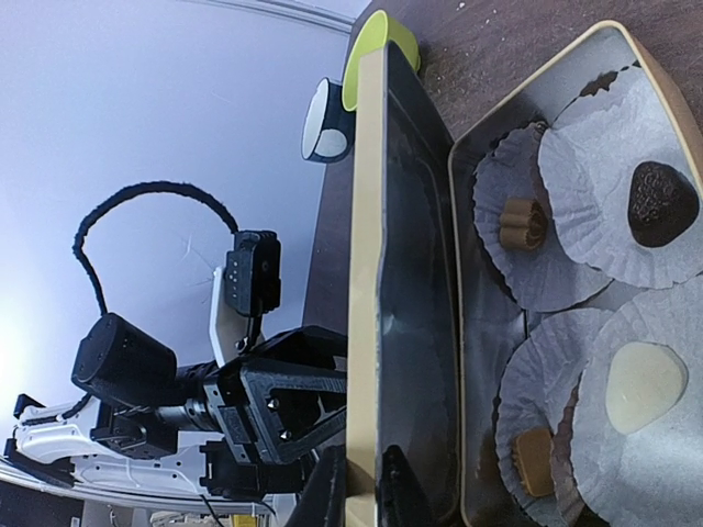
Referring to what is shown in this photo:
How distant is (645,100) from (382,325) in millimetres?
131

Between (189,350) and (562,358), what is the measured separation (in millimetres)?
630

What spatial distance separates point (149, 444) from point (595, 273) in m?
0.324

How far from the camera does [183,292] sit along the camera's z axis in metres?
0.605

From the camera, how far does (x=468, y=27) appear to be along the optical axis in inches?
10.29

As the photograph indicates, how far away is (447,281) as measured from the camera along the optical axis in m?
0.149

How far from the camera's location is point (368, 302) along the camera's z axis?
93mm

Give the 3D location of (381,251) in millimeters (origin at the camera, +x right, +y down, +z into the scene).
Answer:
(6, -2, 97)

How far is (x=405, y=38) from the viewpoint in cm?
30.9

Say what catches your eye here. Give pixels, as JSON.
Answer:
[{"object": "chocolate", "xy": [662, 203]}]

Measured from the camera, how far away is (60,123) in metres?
0.489

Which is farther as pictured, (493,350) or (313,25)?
(313,25)

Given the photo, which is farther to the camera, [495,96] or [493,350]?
[495,96]

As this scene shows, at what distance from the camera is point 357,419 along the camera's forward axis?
0.085m

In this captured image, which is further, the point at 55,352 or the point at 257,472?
the point at 55,352

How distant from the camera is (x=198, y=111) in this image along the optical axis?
1.905ft

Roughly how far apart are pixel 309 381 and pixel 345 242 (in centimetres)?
29.2

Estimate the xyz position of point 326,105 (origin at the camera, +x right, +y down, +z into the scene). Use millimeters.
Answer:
(-35, -180, 406)
